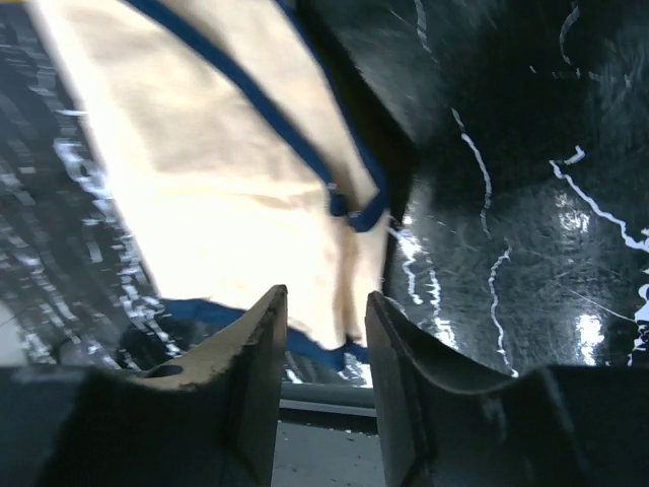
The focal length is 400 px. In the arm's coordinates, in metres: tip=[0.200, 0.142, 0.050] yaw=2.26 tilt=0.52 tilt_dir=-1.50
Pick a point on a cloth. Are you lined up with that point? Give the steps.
Cloth: at (248, 188)
Going straight down, the gripper lands at: (364, 243)
Offset right in the image ≈ -0.056 m
Offset up in the image ≈ 0.020 m
Image right, in the arm's axes = (cos(yaw), sin(yaw)) = (cos(2.26), sin(2.26)) = (-0.636, 0.772)
Image up, in the arm's axes = (-sin(yaw), cos(yaw)) = (-0.772, -0.636)
Move = offset right × image right + offset up × image up = -0.056 × (-0.636, 0.772) + 0.020 × (-0.772, -0.636) = (0.020, -0.056) m
Goal = tip + move = (0.200, 0.142) + (0.020, -0.056) = (0.220, 0.086) m
Length of the move = √(0.020² + (-0.056)²) = 0.059 m
Lined up (within 0.02 m)? 0.059 ≥ 0.02, so no
